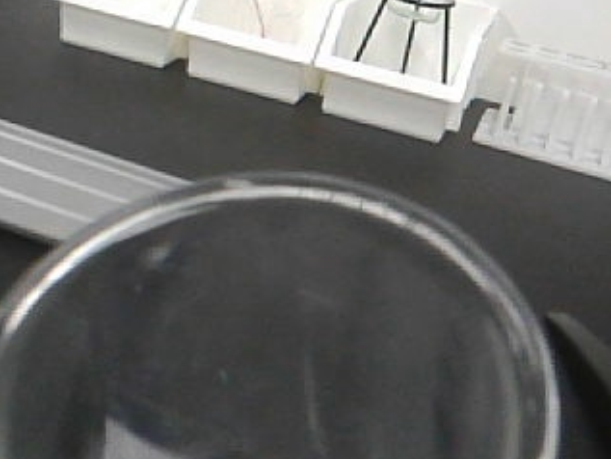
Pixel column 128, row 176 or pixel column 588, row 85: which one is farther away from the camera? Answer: pixel column 588, row 85
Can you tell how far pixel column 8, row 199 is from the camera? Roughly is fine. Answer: 70 cm
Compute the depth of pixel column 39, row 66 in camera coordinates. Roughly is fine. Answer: 99 cm
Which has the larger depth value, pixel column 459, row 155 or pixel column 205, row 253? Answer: pixel column 459, row 155
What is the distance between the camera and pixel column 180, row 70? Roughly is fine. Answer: 106 cm
